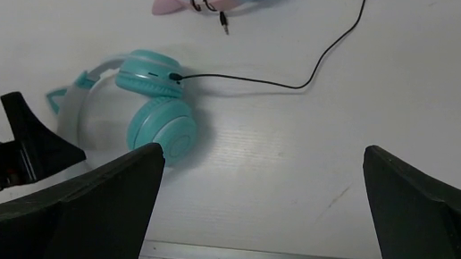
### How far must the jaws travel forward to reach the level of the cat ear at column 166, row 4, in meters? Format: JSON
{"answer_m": 0.355}

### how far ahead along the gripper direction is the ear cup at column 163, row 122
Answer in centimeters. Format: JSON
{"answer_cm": 16.4}

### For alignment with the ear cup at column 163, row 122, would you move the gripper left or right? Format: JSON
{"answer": "left"}

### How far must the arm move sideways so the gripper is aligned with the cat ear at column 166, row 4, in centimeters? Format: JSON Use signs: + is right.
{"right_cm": -15.3}

